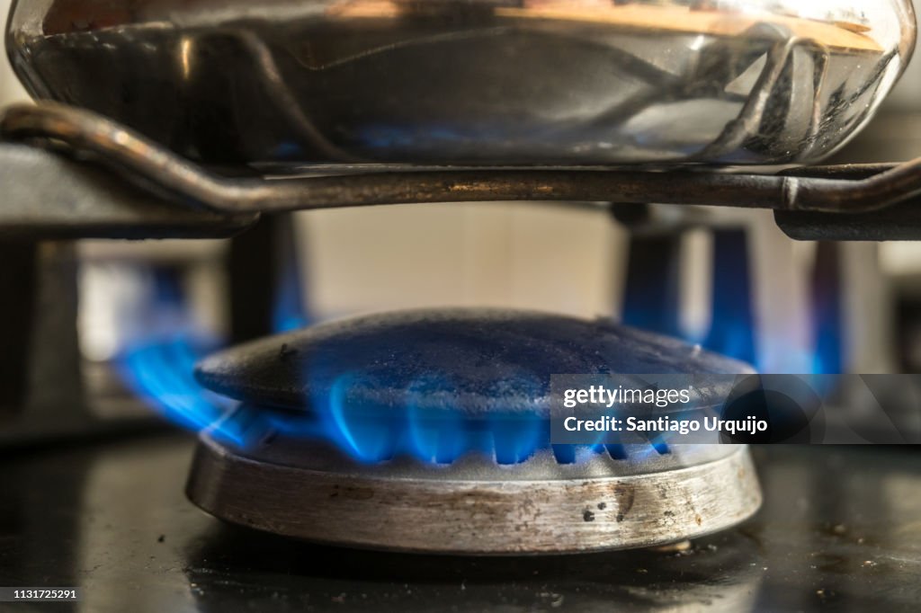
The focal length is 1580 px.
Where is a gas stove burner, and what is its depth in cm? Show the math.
Position in the image: (455, 438)
Edge pixels: (216, 424), (750, 461)
Span in pixels = sqrt((750 - 216)^2 + (461 - 424)^2) = 535 px
Physical span: about 6.9 cm
Depth = focal length * physical span / span in pixels = 1580 * 6.9 / 535 = 20.4 cm
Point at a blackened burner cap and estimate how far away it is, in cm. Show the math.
Position in the image: (449, 359)
Edge pixels: (195, 373), (743, 364)
Span in pixels = sqrt((743 - 195)^2 + (373 - 364)^2) = 548 px
Physical span: about 7.3 cm
Depth = focal length * physical span / span in pixels = 1580 * 7.3 / 548 = 21.0 cm
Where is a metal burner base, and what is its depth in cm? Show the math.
Position in the image: (477, 499)
Edge pixels: (187, 490), (758, 503)
Span in pixels = sqrt((758 - 187)^2 + (503 - 490)^2) = 571 px
Physical span: about 7.3 cm
Depth = focal length * physical span / span in pixels = 1580 * 7.3 / 571 = 20.2 cm
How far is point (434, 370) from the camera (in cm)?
20.3
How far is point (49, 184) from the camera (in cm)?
17.6
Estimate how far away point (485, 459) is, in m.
0.202
